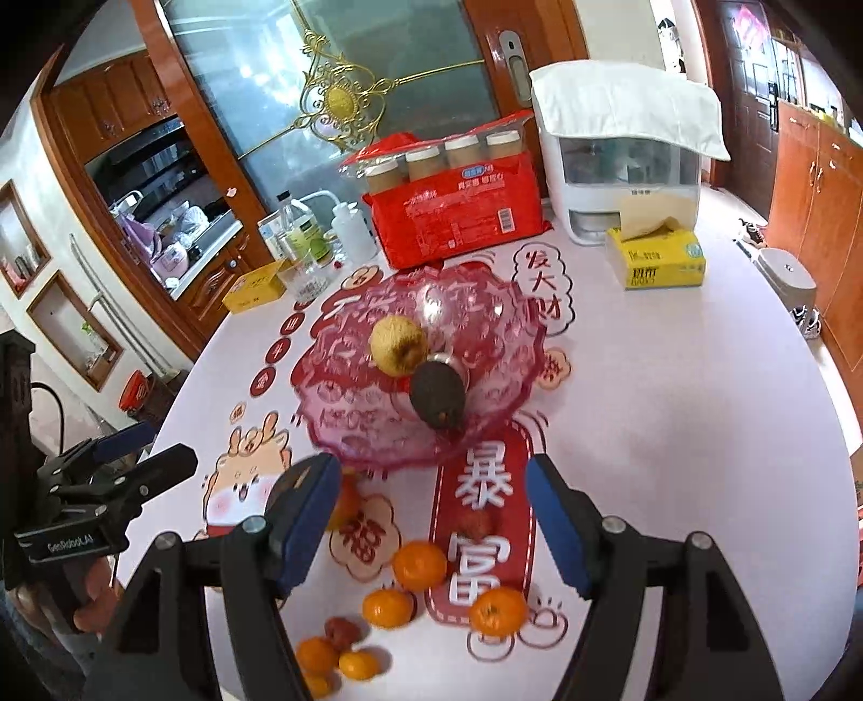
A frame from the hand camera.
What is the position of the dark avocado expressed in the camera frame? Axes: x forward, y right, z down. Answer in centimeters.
(31.4, 0.3, 1.4)
